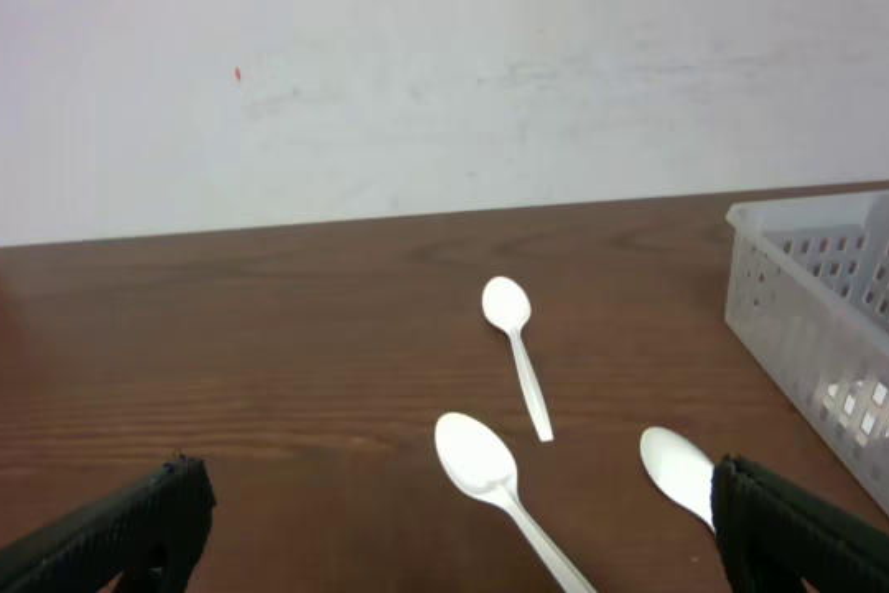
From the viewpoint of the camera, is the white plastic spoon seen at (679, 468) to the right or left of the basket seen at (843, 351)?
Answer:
left
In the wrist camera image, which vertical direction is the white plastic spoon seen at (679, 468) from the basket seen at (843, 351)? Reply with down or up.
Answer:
down
